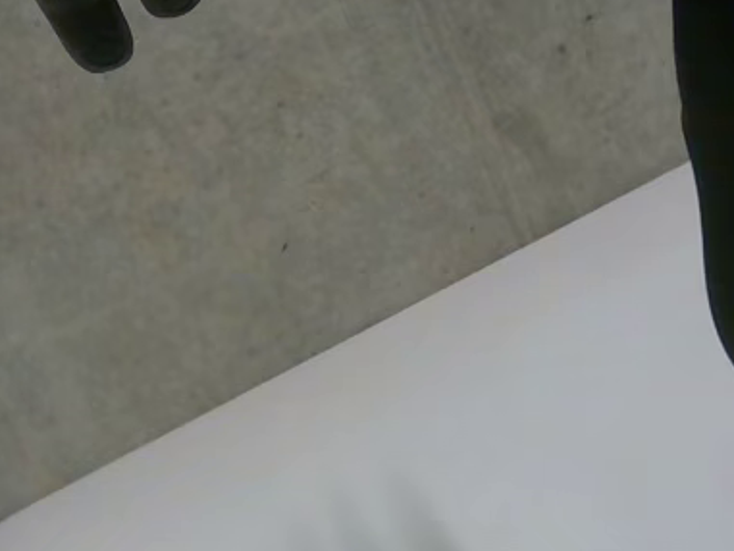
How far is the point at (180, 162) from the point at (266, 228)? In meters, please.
The distance is about 0.090 meters.
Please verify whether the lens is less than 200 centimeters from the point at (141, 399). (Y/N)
Y
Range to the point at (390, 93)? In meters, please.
Depth: 0.656 meters.
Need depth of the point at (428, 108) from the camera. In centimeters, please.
It's 66.5 centimeters away.
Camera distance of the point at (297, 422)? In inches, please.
About 22.6 inches.
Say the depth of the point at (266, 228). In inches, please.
Around 25.7 inches.
